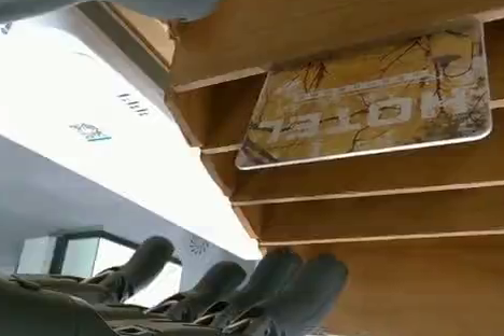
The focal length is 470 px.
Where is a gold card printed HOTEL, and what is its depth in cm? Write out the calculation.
Location: (367, 97)
Edges: (253, 110), (487, 79)
Apparent span = √((487 - 253)² + (110 - 79)²) = 236 px
Actual span ≈ 5.4 cm
Distance = focal length × actual span / apparent span = 470 × 5.4 / 236 = 10.8 cm
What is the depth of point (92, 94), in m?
0.259
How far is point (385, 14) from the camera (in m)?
0.117
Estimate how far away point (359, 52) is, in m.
0.121
